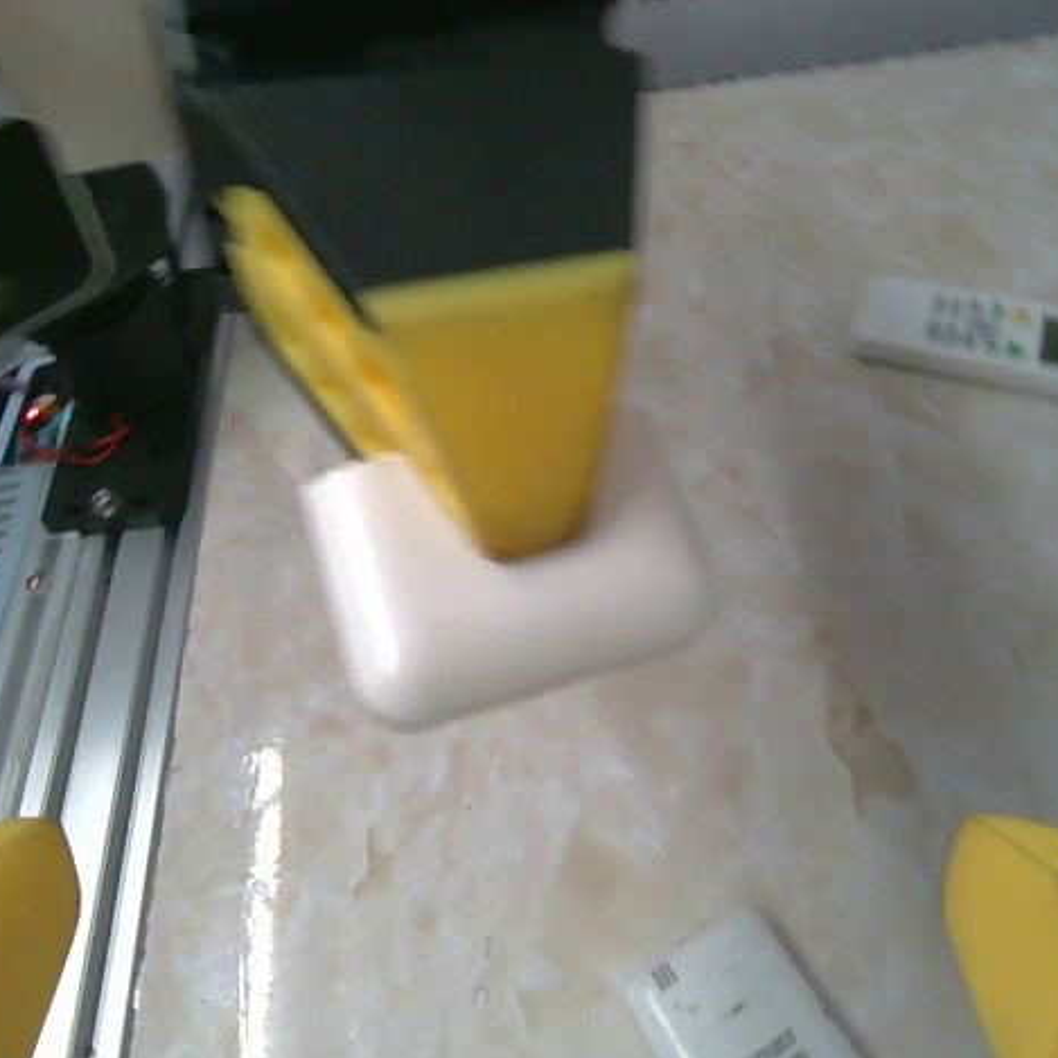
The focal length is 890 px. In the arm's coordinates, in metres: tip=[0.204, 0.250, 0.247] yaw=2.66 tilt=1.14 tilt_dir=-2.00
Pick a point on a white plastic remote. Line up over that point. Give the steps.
White plastic remote: pixel (725, 1000)
Going straight down, the gripper lands: below the image
Offset right in the image ≈ 0.044 m
Offset up in the image ≈ 0.028 m
Image right, in the arm's axes = (cos(yaw), sin(yaw)) = (cos(2.66), sin(2.66)) = (-0.886, 0.463)
Image up, in the arm's axes = (-sin(yaw), cos(yaw)) = (-0.463, -0.886)
Move = offset right × image right + offset up × image up = 0.044 × (-0.886, 0.463) + 0.028 × (-0.463, -0.886) = (-0.052, -0.004) m
New position = tip + move = (0.204, 0.250) + (-0.052, -0.004) = (0.152, 0.246) m
Distance to move = √((-0.052)² + (-0.004)²) = 0.052 m
Lined up already (within 0.02 m)? 0.052 ≥ 0.02, so no
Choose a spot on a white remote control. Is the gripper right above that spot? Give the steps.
White remote control: pixel (995, 339)
Going straight down, the gripper lands: below the image
Offset right in the image ≈ 0.222 m
Offset up in the image ≈ 0.319 m
Image right, in the arm's axes = (cos(yaw), sin(yaw)) = (cos(2.66), sin(2.66)) = (-0.886, 0.463)
Image up, in the arm's axes = (-sin(yaw), cos(yaw)) = (-0.463, -0.886)
Move = offset right × image right + offset up × image up = 0.222 × (-0.886, 0.463) + 0.319 × (-0.463, -0.886) = (-0.344, -0.180) m
New position = tip + move = (0.204, 0.250) + (-0.344, -0.180) = (-0.140, 0.070) m
Distance to move = √((-0.344)² + (-0.180)²) = 0.388 m
Lined up (within 0.02 m)? 0.388 ≥ 0.02, so no
